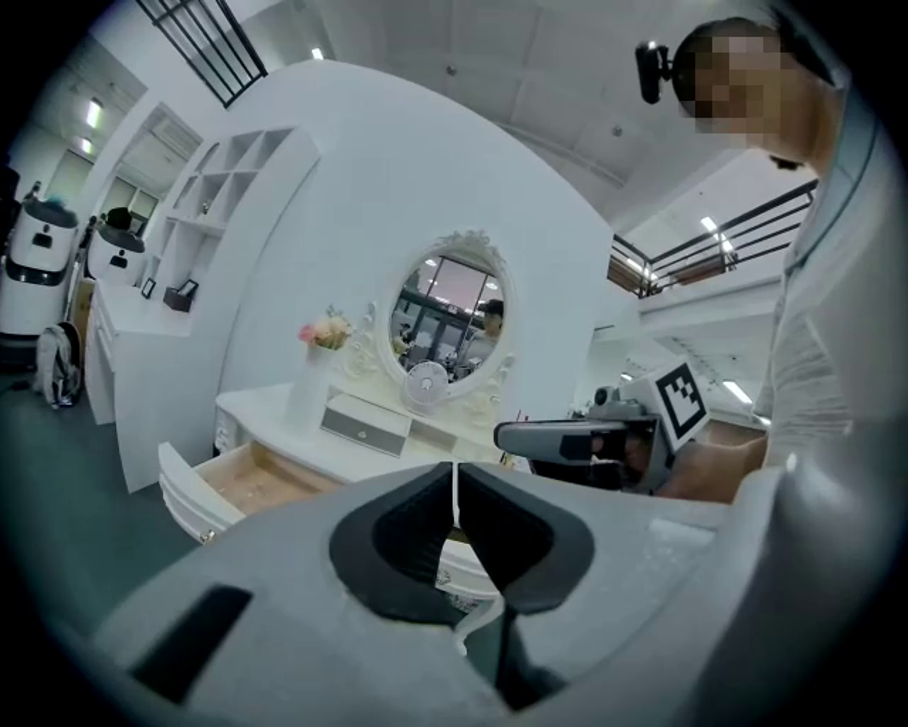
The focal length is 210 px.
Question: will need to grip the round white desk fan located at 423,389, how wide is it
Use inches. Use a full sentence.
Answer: The round white desk fan located at 423,389 is approximately 6.1 inches in width.

